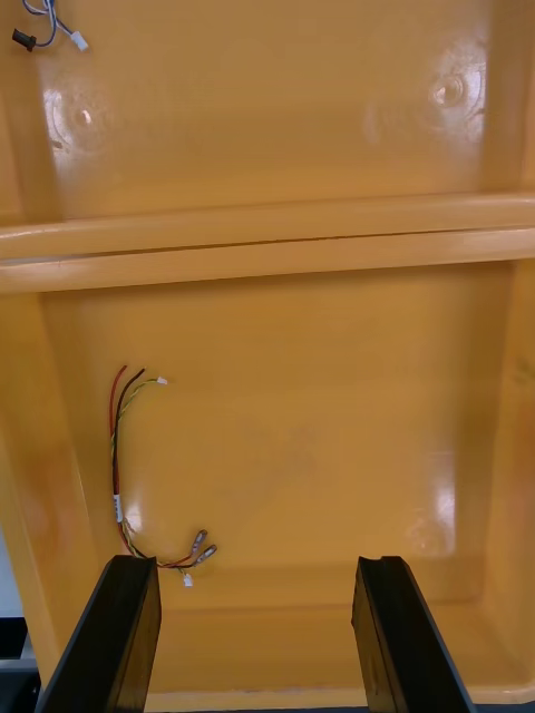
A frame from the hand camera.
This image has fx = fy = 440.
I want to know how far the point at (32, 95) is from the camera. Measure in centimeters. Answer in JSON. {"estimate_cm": 25}
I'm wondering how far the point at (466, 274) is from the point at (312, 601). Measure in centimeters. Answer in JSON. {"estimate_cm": 27}
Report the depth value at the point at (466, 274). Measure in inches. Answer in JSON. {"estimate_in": 11}
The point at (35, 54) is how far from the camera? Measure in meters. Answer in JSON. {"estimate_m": 0.24}
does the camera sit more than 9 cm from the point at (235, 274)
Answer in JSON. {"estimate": true}
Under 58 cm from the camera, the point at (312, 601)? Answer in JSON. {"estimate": true}
